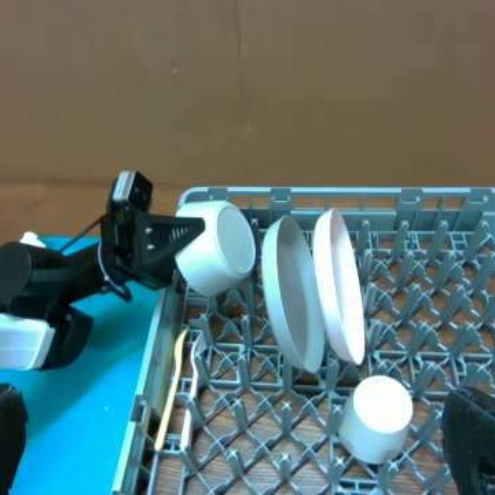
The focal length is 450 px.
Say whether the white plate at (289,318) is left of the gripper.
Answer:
no
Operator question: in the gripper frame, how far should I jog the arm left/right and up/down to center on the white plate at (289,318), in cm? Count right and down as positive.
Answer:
[6.0, 20.5]
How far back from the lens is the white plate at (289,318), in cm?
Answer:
49.1
